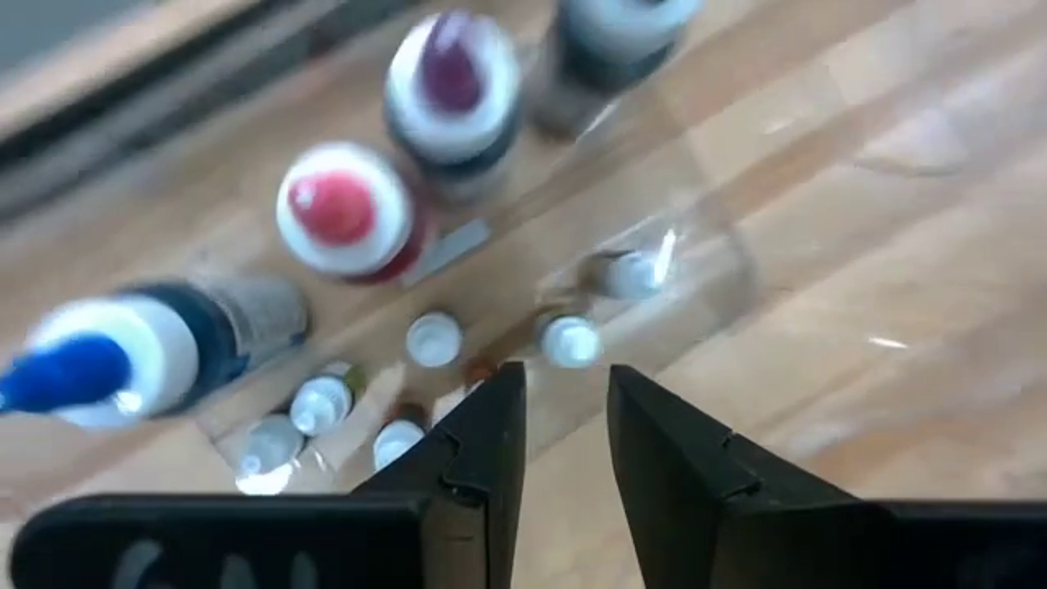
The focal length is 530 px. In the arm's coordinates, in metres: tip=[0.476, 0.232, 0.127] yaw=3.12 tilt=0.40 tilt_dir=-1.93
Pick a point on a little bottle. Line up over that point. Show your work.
Little bottle: at (136, 350)
Spot straight below the gripper: (516, 352)
Gap right in the picture ≈ -0.093 m
Gap up in the picture ≈ 0.008 m
Picture right, in the arm's axes = (cos(yaw), sin(yaw)) = (cos(3.12), sin(3.12)) = (-1.000, 0.022)
Picture up, in the arm's axes = (-sin(yaw), cos(yaw)) = (-0.022, -1.000)
Move = gap right × picture right + gap up × picture up = -0.093 × (-1.000, 0.022) + 0.008 × (-0.022, -1.000) = (0.093, -0.010) m
Goal = tip + move = (0.476, 0.232) + (0.093, -0.010) = (0.569, 0.222) m
Length of the move = √(0.093² + (-0.010)²) = 0.094 m
Lined up before the move (within 0.02 m)? 0.094 ≥ 0.02, so no
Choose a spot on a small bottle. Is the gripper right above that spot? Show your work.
Small bottle: at (354, 223)
Spot straight below the gripper: (516, 352)
Gap right in the picture ≈ -0.046 m
Gap up in the picture ≈ 0.034 m
Picture right, in the arm's axes = (cos(yaw), sin(yaw)) = (cos(3.12), sin(3.12)) = (-1.000, 0.022)
Picture up, in the arm's axes = (-sin(yaw), cos(yaw)) = (-0.022, -1.000)
Move = gap right × picture right + gap up × picture up = -0.046 × (-1.000, 0.022) + 0.034 × (-0.022, -1.000) = (0.045, -0.035) m
Goal = tip + move = (0.476, 0.232) + (0.045, -0.035) = (0.521, 0.197) m
Length of the move = √(0.045² + (-0.035)²) = 0.057 m
Lined up (within 0.02 m)? 0.057 ≥ 0.02, so no
